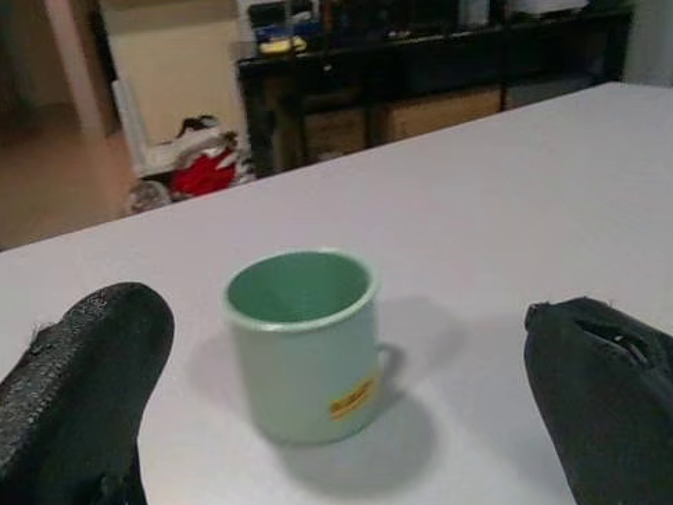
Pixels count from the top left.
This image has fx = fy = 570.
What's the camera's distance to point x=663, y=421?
approximately 0.069 meters

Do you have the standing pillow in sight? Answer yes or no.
no

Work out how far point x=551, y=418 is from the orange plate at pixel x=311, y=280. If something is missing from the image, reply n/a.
n/a

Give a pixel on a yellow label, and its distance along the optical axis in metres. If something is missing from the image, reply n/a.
x=353, y=398, 0.292 meters

